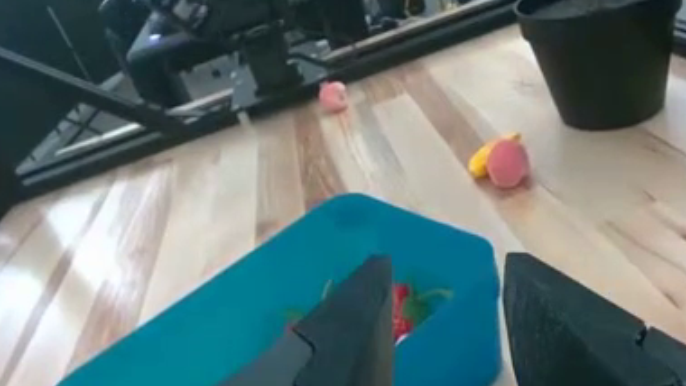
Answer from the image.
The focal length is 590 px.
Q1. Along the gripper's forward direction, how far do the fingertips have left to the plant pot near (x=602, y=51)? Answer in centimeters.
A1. Something like 32.1 cm.

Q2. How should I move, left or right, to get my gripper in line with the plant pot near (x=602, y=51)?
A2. I'd say right.

